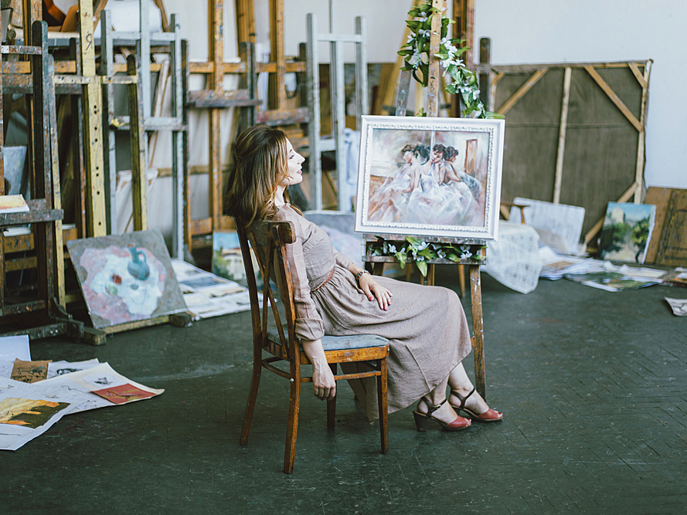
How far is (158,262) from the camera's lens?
4.89 metres

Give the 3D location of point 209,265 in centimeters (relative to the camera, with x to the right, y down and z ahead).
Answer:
(-112, 7, 631)

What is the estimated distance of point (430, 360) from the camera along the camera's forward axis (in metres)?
2.92

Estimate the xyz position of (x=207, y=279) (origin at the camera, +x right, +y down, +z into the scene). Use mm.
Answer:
(-999, 165, 5532)

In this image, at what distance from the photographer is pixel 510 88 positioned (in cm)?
714

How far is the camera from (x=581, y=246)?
6.94m

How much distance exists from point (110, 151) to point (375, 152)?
2333 mm

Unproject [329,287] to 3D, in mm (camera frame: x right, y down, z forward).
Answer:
(-52, 112, 2794)

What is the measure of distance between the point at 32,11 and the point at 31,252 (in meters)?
1.78

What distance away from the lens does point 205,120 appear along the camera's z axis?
6431 millimetres

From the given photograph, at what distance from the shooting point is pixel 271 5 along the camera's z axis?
633 centimetres

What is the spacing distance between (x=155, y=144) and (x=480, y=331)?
3.66 m

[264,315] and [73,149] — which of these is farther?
[73,149]

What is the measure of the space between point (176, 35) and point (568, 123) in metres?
3.63

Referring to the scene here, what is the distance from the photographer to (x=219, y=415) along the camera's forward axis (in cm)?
326

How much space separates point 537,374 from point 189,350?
6.17 ft

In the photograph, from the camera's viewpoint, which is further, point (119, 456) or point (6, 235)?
point (6, 235)

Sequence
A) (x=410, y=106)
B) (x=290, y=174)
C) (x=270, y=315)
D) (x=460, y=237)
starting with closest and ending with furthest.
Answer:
(x=290, y=174)
(x=460, y=237)
(x=270, y=315)
(x=410, y=106)

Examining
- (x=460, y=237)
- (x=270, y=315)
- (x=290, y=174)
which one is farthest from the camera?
(x=270, y=315)

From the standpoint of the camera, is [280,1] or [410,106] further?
[410,106]

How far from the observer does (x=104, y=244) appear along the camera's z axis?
4690 millimetres

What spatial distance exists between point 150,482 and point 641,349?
2819 mm

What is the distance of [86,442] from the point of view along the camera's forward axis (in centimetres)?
295
